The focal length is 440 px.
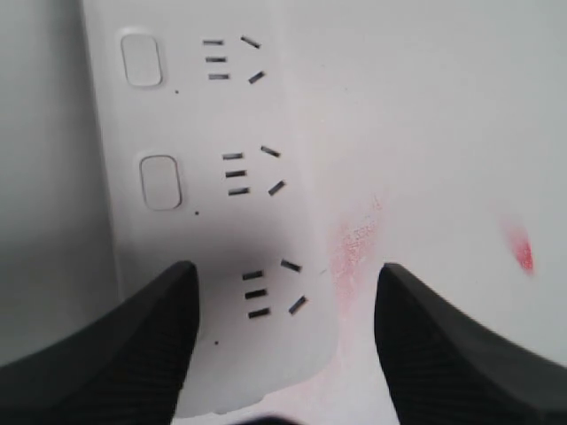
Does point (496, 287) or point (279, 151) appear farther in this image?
point (496, 287)

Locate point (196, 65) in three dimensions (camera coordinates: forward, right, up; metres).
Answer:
(0.154, -0.030, 0.045)

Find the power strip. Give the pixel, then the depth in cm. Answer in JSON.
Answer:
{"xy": [221, 222], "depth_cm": 14.9}

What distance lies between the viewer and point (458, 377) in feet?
0.23

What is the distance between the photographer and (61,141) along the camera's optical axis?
0.16 metres

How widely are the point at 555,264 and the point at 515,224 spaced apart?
0.04 m

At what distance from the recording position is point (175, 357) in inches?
3.86

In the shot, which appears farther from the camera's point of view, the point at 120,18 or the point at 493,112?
the point at 493,112

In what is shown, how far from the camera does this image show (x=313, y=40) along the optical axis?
0.21 m

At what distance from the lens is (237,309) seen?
146 mm

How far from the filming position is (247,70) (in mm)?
162

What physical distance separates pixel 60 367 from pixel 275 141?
11.1cm

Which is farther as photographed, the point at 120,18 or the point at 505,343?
the point at 120,18

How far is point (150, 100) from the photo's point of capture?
147 millimetres

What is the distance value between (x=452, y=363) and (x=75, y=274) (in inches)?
5.15

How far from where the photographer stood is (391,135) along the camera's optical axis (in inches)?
8.47

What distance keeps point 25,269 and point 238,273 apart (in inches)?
2.86

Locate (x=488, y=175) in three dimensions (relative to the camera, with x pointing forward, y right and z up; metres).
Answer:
(0.235, 0.110, 0.009)
